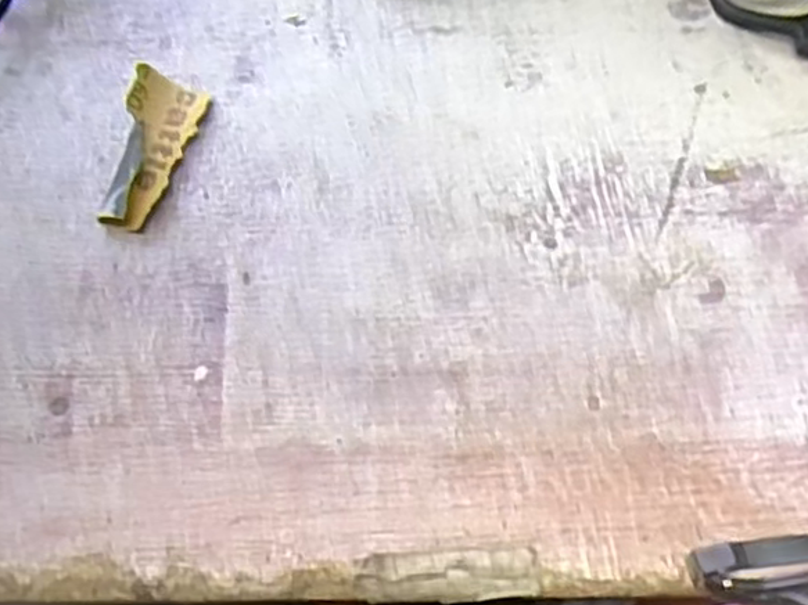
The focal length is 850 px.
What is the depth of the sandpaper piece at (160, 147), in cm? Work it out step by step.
Opposite edges: (173, 81), (126, 230)
True size ≈ 5.9 cm
Size in the image = √((173 − 126)² + (230 − 81)²) = 156 px
Distance = focal length × true size / size in the image = 850 × 5.9 / 156 = 32.1 cm
